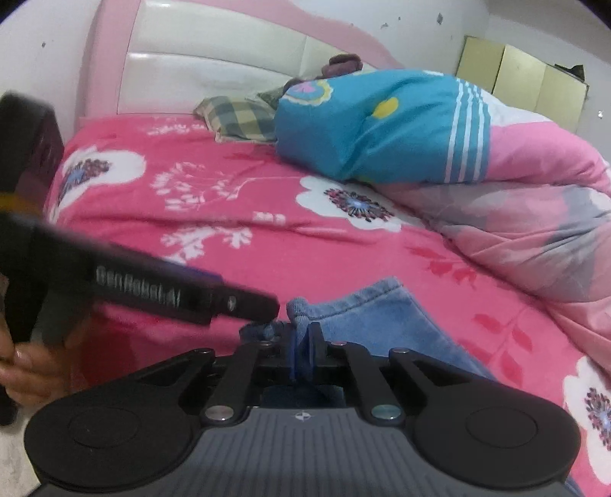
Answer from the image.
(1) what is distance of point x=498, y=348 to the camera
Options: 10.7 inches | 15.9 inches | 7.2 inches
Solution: 10.7 inches
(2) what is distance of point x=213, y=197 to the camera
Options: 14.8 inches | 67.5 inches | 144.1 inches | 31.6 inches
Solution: 14.8 inches
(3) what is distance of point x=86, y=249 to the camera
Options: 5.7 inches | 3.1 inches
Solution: 3.1 inches
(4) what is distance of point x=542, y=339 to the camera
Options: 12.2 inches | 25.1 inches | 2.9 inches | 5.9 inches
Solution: 12.2 inches
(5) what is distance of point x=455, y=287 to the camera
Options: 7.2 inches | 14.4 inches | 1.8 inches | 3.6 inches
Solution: 14.4 inches
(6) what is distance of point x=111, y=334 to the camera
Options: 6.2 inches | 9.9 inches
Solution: 6.2 inches
